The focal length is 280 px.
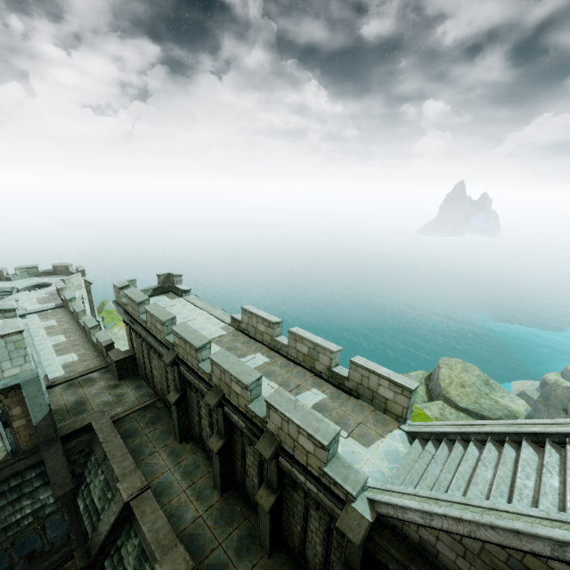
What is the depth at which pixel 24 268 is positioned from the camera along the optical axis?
35.0m

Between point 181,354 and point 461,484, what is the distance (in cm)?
1033

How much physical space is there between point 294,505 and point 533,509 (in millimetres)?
6438

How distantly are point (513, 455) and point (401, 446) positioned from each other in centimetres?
279

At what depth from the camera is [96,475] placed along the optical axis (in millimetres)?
12789

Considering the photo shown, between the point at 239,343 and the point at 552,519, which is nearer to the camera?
the point at 552,519

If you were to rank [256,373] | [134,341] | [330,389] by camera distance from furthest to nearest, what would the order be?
[134,341]
[330,389]
[256,373]

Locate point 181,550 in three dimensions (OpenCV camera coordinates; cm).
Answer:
(-329, 842, 903)

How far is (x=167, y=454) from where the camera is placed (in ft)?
43.2

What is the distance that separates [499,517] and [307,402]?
587 centimetres

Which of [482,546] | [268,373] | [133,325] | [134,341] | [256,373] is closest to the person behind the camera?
[482,546]

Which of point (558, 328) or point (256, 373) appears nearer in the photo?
point (256, 373)

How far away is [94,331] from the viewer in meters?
21.4

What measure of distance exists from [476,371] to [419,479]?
1437 cm

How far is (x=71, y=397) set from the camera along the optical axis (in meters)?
16.3

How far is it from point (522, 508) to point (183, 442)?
1325cm

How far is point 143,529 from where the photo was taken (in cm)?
973

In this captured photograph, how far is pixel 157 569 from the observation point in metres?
8.59

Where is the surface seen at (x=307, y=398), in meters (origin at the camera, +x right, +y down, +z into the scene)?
(0.82, 4.08, 10.24)

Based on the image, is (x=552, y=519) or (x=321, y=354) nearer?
(x=552, y=519)

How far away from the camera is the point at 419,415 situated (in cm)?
1023

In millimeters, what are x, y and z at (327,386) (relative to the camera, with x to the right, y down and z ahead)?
(1610, 3880, 10844)

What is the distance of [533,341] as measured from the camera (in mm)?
62438
